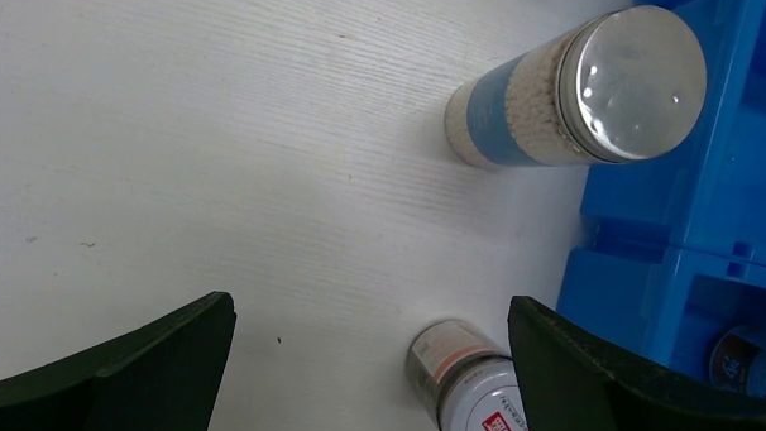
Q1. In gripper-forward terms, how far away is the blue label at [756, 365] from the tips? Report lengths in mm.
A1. 75 mm

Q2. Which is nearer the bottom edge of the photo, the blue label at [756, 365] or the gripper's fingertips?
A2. The blue label at [756, 365]

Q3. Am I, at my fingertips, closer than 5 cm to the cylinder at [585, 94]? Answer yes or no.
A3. No

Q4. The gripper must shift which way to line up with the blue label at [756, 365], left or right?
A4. Right

